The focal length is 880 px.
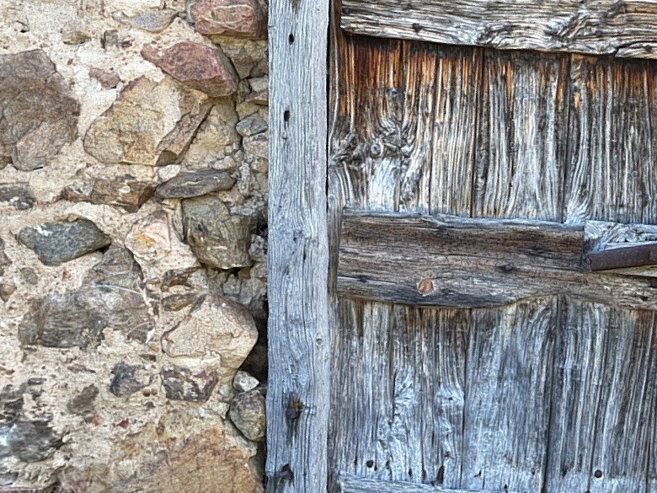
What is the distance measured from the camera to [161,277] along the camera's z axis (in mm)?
2297

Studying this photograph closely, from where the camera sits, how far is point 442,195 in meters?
2.22

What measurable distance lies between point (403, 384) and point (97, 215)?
87 cm

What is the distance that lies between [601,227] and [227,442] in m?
1.06

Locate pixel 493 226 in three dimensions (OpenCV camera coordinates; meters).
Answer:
(0.41, -0.05, 2.14)

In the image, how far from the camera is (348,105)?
2.25 m

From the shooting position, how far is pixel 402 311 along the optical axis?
7.48ft

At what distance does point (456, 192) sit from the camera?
7.25 ft

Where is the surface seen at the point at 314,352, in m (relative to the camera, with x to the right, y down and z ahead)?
(-0.02, 0.26, 2.22)

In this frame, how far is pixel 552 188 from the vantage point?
2.14 meters

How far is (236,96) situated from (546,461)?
48.3 inches

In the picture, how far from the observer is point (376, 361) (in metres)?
2.32

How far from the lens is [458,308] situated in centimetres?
222

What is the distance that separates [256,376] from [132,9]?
966 mm

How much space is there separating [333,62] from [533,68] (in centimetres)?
50

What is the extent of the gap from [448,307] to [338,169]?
1.47 feet

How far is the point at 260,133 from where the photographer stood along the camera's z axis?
228cm

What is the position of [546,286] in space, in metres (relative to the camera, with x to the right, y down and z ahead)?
(0.54, 0.10, 2.13)
